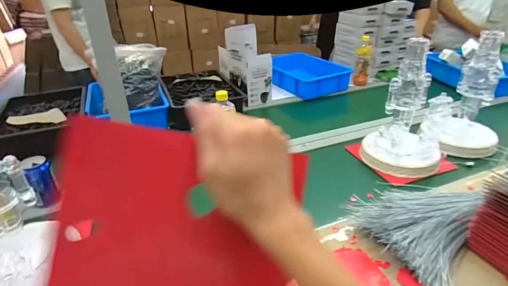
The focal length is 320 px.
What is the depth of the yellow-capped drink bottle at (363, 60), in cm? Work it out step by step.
Opposite edges: (366, 35), (359, 86)
True size ≈ 23.5 cm
Size in the image = √((366 - 359)² + (86 - 35)²) = 51 px
Distance from the camera = focal length · true size / size in the image = 320 · 23.5 / 51 = 147.5 cm
